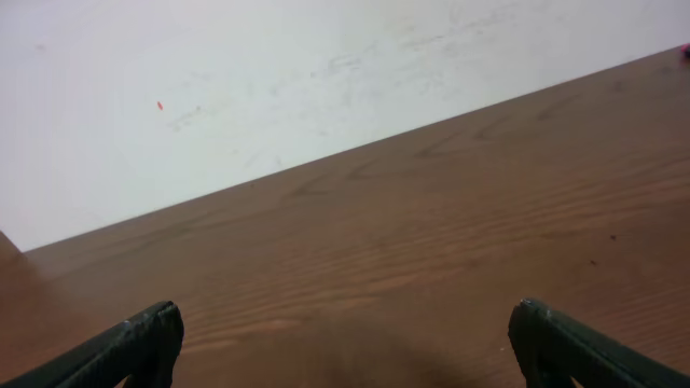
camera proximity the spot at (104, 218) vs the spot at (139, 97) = the spot at (139, 97)
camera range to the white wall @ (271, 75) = 554 millimetres
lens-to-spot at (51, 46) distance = 494 millimetres
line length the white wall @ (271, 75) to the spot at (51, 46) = 308 millimetres
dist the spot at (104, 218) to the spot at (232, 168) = 250 millimetres
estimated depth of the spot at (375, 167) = 542 millimetres
